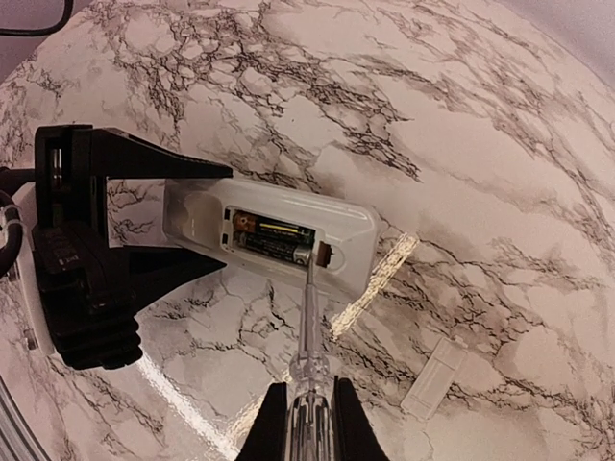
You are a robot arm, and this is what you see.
the surface at (78, 143) z distance from camera = 11.8 cm
estimated 3D distance, the surface at (411, 306) to the surface at (497, 188) = 12.1 cm
depth order the surface at (497, 188) vs the surface at (265, 25) - farther = the surface at (265, 25)
the surface at (272, 165) depth = 24.7 cm
closer: the surface at (411, 306) or the surface at (321, 360) = the surface at (321, 360)
the surface at (500, 78) depth (from camera) = 27.0 cm
